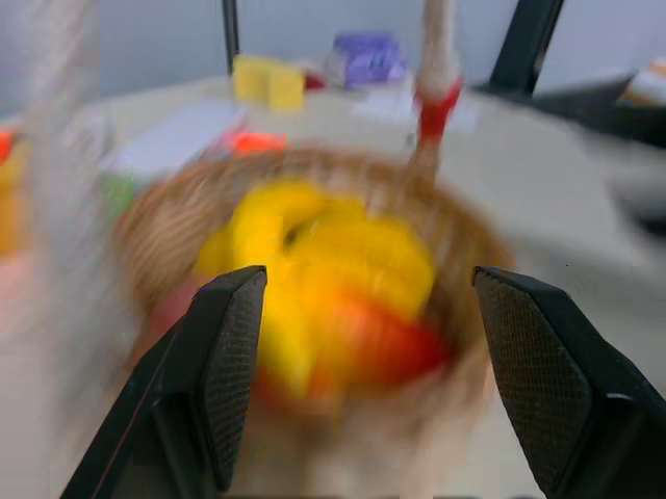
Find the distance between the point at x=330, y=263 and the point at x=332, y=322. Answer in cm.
4.3 cm

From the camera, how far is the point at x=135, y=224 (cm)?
20.4 cm

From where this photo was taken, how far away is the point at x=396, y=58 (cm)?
69.2 cm

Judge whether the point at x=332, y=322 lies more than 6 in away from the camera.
yep

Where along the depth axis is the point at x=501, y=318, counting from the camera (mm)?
90 mm

